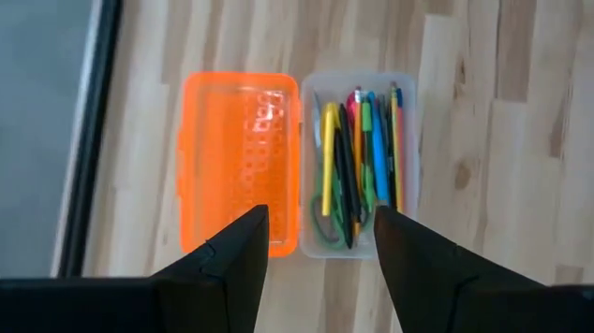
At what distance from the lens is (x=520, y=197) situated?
0.361 metres

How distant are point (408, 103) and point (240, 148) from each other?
0.692 ft

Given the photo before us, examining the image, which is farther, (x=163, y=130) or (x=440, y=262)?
(x=163, y=130)

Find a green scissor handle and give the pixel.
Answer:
(319, 208)

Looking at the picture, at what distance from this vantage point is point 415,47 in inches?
15.11

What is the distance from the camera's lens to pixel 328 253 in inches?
13.54

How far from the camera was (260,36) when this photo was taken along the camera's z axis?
1.316 ft

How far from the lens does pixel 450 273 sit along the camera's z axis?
0.062 metres

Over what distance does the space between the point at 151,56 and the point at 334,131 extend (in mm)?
269

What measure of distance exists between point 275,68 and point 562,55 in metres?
0.355

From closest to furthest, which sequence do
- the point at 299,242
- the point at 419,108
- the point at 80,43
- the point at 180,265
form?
the point at 180,265 → the point at 299,242 → the point at 419,108 → the point at 80,43

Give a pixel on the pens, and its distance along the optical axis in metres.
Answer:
(377, 153), 0.355 metres

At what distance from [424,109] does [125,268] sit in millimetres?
437

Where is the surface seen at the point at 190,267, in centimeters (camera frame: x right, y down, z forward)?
(-2.2, 2.1, 6.3)

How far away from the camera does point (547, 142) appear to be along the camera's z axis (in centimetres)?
36.3

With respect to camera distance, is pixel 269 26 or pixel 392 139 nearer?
pixel 392 139

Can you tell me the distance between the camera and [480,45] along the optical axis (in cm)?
37.7

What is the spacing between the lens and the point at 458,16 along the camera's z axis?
382 mm

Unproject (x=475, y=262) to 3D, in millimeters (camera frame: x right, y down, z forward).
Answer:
(39, 21, 65)
